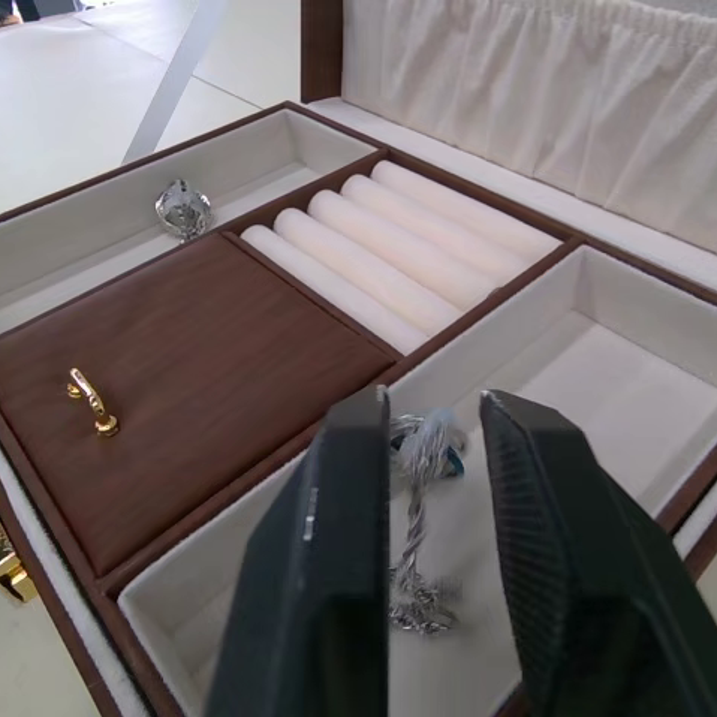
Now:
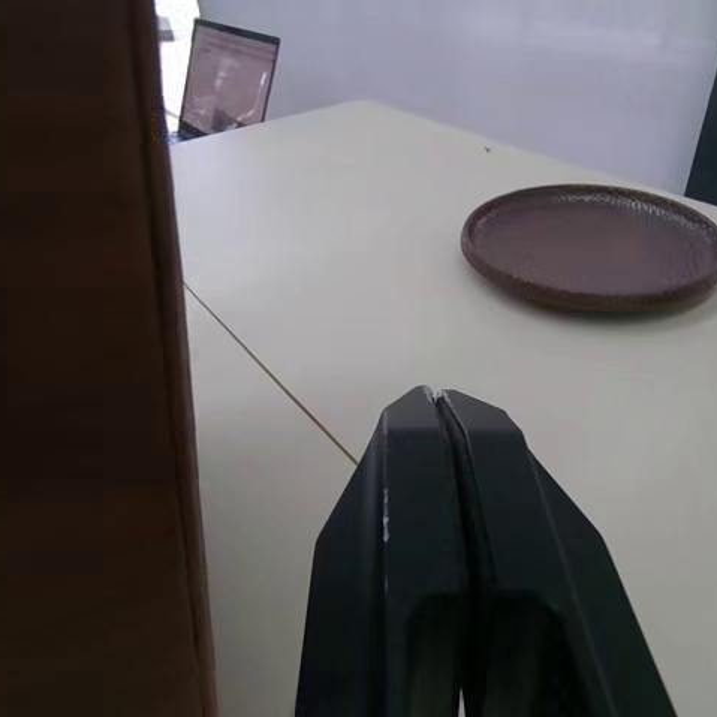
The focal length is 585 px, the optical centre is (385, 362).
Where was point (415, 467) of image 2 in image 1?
on the gripper
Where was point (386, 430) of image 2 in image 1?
on the gripper
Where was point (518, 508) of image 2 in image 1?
on the gripper
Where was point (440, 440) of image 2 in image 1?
on the gripper
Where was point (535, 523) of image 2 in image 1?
on the gripper
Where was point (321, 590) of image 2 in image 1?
on the gripper
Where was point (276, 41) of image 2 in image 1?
out of view
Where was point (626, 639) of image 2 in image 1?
on the gripper
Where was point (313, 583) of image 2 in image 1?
on the gripper
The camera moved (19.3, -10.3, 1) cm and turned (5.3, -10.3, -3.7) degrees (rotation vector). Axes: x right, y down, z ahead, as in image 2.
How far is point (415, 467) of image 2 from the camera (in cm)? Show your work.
Match in image 1: it moves with the camera, so can't triangulate
Depth ≈ 6.8 cm
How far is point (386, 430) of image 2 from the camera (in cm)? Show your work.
Match in image 1: it moves with the camera, so can't triangulate
Depth ≈ 7.4 cm
